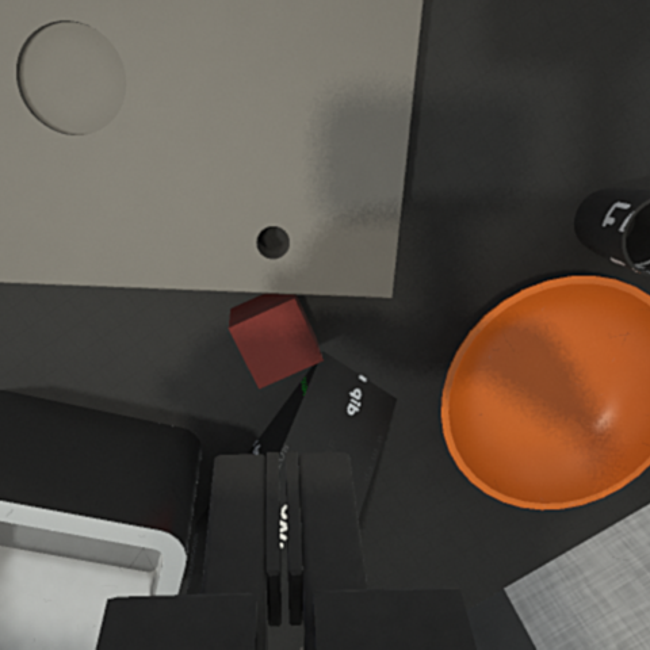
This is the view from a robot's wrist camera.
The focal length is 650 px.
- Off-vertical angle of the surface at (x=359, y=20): 90 deg
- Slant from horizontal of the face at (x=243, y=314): 89 deg
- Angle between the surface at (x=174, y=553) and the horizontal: 0 deg
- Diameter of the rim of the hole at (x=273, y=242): 0.013 meters
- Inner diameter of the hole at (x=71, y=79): 0.038 meters
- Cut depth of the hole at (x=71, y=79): 0.004 meters
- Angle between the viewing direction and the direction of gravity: 19 deg
